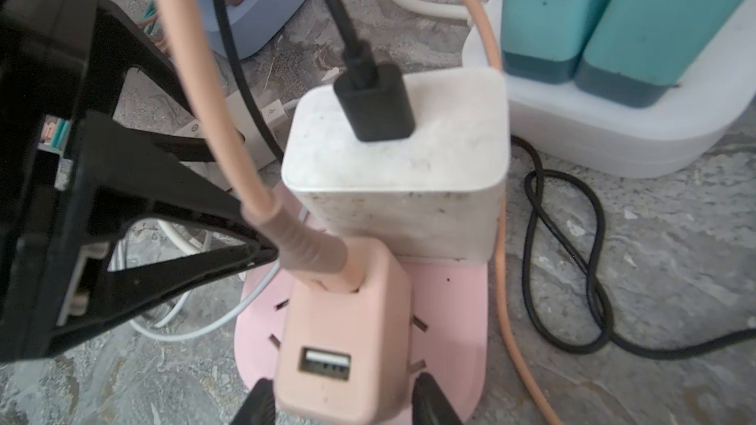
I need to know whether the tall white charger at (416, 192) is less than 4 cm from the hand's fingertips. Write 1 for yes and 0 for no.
0
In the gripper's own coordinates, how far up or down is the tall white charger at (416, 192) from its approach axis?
5.3 cm up
